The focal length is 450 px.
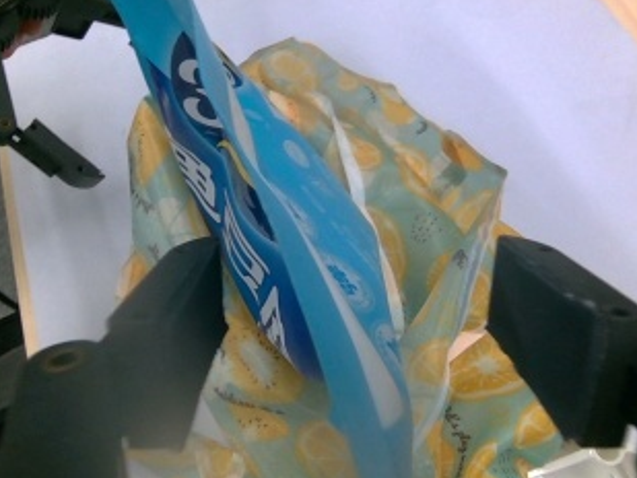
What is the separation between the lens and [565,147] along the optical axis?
12.63 inches

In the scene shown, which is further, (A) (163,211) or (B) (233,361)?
(A) (163,211)

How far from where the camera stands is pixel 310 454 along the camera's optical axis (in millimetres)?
185

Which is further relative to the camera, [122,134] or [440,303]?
[122,134]

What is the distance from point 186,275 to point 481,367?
0.168 m

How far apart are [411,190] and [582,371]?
157 millimetres

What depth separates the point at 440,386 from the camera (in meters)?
0.168

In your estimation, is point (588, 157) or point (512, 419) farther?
point (588, 157)

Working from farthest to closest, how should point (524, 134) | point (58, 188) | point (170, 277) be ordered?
point (58, 188), point (524, 134), point (170, 277)

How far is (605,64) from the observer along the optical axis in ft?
1.106

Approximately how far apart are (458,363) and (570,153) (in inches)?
7.73

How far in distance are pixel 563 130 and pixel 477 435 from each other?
0.778 ft

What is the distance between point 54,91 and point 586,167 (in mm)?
439

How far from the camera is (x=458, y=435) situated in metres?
0.198

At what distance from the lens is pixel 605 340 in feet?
0.220

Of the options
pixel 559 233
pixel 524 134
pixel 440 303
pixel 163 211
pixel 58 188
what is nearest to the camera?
pixel 440 303

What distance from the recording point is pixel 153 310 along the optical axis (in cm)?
7.3

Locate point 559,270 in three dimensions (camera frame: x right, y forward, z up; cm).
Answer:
(4.4, 8.2, -0.6)

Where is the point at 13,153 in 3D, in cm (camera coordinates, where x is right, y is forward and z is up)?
(-26.1, 38.1, 7.3)

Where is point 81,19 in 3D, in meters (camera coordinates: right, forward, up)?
(-0.135, 0.254, 0.125)

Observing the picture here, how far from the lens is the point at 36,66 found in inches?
16.05

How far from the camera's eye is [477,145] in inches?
12.98

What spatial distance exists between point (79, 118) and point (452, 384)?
14.27 inches
